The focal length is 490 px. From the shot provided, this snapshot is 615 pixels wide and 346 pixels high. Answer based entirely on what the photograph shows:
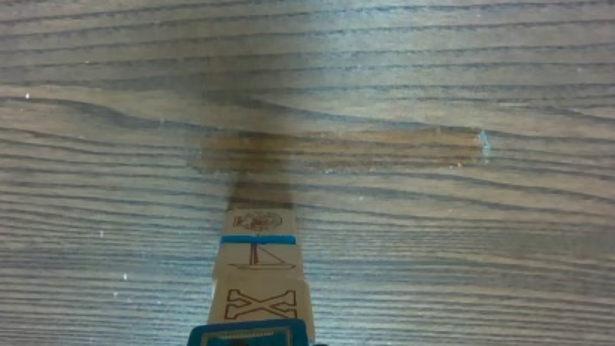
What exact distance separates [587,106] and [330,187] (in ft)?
0.377

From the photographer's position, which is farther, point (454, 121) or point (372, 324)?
point (372, 324)

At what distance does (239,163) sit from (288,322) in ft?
0.331

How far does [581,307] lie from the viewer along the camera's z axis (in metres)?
0.237

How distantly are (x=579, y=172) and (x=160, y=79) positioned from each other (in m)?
0.186

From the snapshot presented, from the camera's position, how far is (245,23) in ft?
0.633

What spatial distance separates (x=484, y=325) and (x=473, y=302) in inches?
0.59

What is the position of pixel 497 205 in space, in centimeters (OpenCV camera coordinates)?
(8.6, 1.5, 22.0)

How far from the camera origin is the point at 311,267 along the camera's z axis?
22.2 cm

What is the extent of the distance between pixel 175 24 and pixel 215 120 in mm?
40

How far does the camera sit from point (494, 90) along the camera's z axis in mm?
206

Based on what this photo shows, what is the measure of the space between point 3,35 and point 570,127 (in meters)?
0.237

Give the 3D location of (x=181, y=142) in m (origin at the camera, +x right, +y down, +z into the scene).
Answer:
(-0.053, -0.013, 0.203)

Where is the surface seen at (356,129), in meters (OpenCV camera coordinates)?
(0.020, -0.018, 0.207)

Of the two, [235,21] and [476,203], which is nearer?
[235,21]

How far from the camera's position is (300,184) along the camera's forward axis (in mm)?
211

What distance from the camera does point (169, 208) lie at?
8.28 inches

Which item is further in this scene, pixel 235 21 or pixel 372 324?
pixel 372 324

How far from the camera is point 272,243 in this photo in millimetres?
180

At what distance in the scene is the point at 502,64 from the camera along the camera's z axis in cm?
20.4

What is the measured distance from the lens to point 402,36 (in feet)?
0.650
